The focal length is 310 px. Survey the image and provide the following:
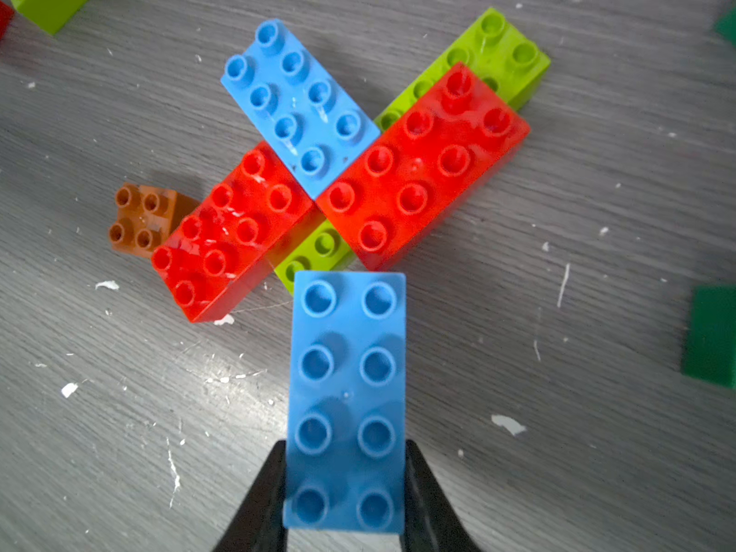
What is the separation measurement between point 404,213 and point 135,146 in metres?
0.166

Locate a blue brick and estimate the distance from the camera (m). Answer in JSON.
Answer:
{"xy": [344, 402], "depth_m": 0.078}

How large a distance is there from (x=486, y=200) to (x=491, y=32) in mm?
55

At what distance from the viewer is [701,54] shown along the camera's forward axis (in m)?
0.125

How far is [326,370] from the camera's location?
0.080 m

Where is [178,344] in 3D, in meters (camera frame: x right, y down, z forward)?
(-0.100, 0.034, 0.156)

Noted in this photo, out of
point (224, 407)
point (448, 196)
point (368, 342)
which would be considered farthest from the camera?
point (224, 407)

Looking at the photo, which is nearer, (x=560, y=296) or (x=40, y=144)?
(x=560, y=296)

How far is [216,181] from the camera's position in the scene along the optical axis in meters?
0.158

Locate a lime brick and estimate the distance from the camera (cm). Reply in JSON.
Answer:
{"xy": [495, 53], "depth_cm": 11.2}

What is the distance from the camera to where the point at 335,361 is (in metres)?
0.080

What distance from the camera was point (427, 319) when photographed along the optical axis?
13.6cm

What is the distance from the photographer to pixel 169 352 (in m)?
0.157

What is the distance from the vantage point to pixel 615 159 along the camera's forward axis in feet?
0.419

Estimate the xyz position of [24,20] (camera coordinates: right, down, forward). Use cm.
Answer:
(-22.6, -15.7, 18.9)

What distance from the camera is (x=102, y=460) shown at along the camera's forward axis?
0.160 m

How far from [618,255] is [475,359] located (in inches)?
2.59

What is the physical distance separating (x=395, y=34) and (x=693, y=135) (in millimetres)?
124

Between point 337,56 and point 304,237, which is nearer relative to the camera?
point 304,237
